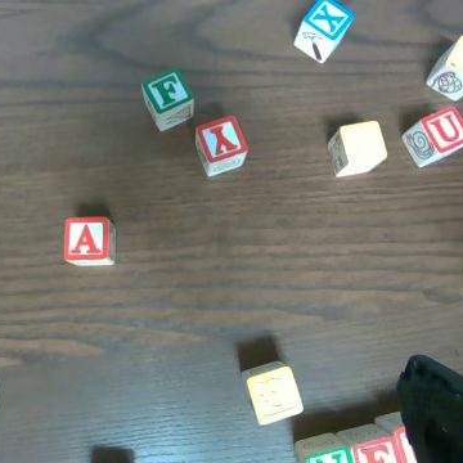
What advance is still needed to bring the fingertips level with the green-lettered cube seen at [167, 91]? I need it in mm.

253 mm

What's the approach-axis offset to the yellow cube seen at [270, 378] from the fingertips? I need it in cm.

13.2 cm

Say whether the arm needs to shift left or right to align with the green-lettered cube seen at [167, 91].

Left

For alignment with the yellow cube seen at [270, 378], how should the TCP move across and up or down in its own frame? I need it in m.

Right: 0.050 m and down: 0.134 m

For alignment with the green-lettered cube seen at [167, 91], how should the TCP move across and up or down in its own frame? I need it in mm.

Left: 20 mm and up: 29 mm

